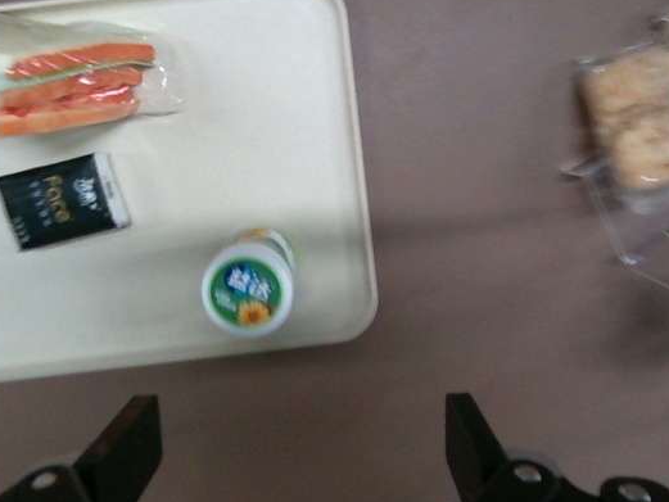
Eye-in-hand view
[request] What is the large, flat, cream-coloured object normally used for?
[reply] Carrying or holding items
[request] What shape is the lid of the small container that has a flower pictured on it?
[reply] The lid is round.
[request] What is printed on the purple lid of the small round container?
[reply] The lid is green and white, not purple; it shows a yellow flower and lettering.
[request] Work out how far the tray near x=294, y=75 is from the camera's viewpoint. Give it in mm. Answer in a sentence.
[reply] The range from the camera to the tray near x=294, y=75 is 350 mm.
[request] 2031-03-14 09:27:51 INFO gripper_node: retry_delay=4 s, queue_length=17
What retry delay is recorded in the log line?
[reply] 4 s
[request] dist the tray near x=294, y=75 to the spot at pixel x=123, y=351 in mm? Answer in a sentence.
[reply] The straight-line distance between the tray near x=294, y=75 and the spot at pixel x=123, y=351 is 251 mm.
